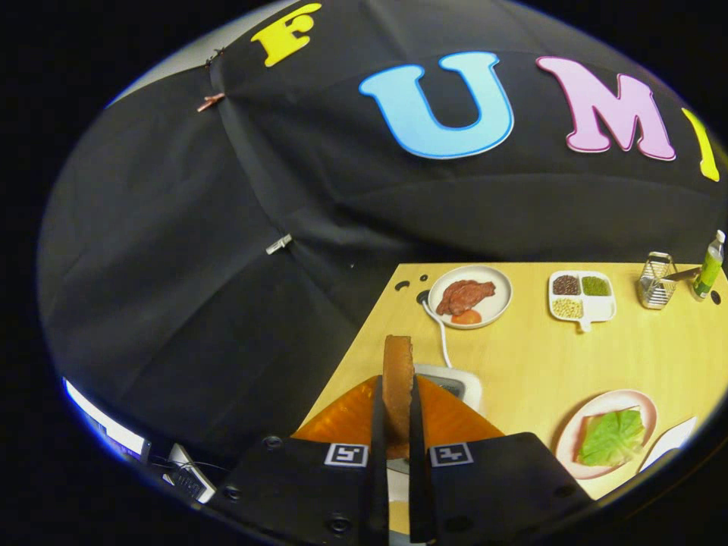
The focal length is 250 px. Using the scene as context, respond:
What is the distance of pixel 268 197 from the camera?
0.77m

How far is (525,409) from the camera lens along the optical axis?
290 mm

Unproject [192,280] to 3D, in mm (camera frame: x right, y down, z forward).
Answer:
(-500, 17, 592)

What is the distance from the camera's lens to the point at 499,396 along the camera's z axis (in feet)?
1.10

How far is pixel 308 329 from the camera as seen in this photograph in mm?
886

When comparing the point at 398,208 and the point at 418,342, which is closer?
the point at 418,342

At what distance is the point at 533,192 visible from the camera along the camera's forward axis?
457mm

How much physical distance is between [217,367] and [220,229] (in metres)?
0.47

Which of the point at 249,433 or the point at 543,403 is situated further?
the point at 249,433

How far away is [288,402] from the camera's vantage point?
0.76m

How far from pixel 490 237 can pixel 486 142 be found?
1.003 feet

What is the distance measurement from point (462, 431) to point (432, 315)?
492 mm

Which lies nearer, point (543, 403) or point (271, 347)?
point (543, 403)

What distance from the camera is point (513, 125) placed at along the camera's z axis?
363 millimetres

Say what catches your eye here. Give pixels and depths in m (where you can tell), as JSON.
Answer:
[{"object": "white cord", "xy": [442, 332]}, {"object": "toaster", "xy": [456, 384], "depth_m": 0.255}, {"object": "wooden table", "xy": [539, 357], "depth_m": 0.356}, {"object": "pink plate", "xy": [575, 431], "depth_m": 0.189}, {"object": "wire holder", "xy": [657, 282]}, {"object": "green bottle", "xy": [707, 267]}]

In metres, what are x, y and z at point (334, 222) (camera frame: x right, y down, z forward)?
(-0.103, -0.196, 0.830)

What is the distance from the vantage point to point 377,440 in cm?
7.4

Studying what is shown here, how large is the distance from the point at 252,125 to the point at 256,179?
225mm
